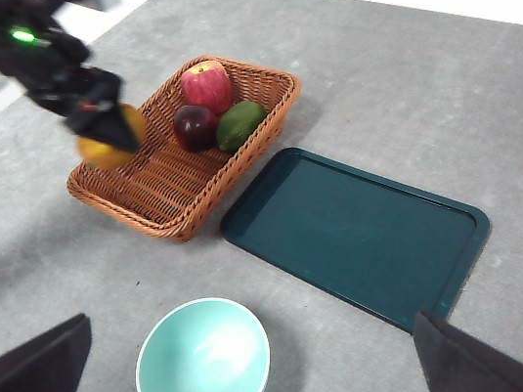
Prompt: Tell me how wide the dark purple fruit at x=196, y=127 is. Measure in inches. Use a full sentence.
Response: The estimated width of the dark purple fruit at x=196, y=127 is 2.1 inches.

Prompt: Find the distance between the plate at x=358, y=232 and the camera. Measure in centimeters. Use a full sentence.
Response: The range from the camera to the plate at x=358, y=232 is 49.0 centimeters.

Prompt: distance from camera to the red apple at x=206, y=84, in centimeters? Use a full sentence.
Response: The estimated depth of the red apple at x=206, y=84 from the camera is 59.3 centimeters.

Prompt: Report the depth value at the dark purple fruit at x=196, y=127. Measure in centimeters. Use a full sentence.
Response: The camera is separated from the dark purple fruit at x=196, y=127 by 56.6 centimeters.

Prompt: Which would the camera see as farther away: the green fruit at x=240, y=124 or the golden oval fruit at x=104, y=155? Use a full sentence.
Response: In this photo, of the green fruit at x=240, y=124 and the golden oval fruit at x=104, y=155, the more distant one is the green fruit.

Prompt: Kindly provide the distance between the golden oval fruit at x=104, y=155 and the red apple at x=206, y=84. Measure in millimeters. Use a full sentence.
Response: The golden oval fruit at x=104, y=155 and the red apple at x=206, y=84 sit about 198 millimeters from each other.

